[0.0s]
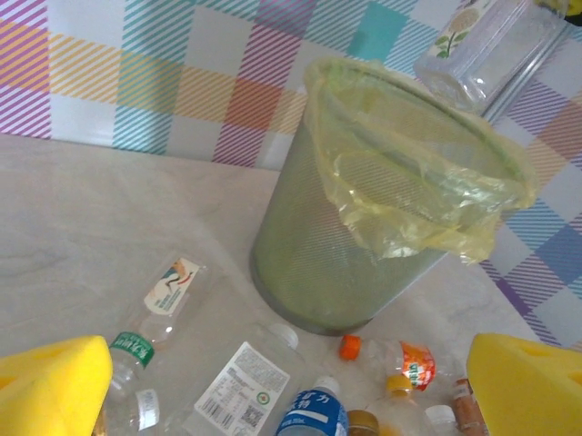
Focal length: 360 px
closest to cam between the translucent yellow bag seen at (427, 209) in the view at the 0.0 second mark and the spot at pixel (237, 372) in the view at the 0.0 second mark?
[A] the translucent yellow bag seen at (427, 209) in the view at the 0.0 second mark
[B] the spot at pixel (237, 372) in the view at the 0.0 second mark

[A] the translucent yellow bag seen at (427, 209) in the view at the 0.0 second mark

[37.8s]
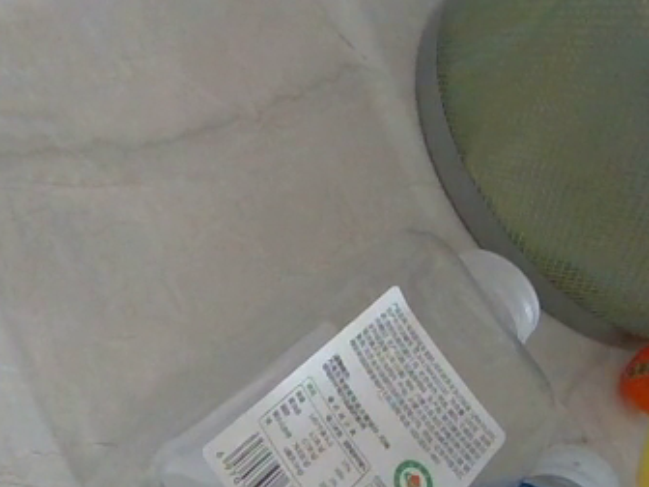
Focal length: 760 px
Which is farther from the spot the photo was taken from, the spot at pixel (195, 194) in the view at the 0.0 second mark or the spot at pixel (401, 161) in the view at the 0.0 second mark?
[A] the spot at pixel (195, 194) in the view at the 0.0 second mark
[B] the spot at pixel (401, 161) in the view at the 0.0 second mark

[A] the spot at pixel (195, 194) in the view at the 0.0 second mark

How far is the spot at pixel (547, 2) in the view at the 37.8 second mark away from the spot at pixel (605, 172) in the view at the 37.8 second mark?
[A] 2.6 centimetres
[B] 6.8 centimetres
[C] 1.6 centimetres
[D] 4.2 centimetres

[B] 6.8 centimetres

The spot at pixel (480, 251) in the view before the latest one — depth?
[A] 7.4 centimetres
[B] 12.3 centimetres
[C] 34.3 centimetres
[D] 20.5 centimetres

[C] 34.3 centimetres

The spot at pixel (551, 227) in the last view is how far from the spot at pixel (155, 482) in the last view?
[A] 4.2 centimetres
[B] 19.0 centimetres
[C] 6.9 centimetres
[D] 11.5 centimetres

[B] 19.0 centimetres

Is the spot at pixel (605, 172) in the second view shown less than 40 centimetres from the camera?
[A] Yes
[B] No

[A] Yes

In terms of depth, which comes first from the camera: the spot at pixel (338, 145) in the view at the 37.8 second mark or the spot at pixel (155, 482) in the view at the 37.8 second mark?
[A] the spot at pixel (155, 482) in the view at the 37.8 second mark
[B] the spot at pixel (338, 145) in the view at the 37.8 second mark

[A] the spot at pixel (155, 482) in the view at the 37.8 second mark

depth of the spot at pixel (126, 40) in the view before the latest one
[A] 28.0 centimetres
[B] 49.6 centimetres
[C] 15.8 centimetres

[B] 49.6 centimetres

